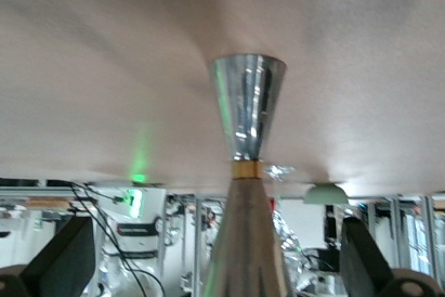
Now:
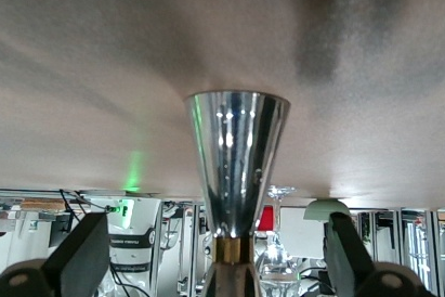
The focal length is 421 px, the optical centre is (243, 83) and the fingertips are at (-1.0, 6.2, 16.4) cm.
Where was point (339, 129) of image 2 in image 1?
[331, 95]
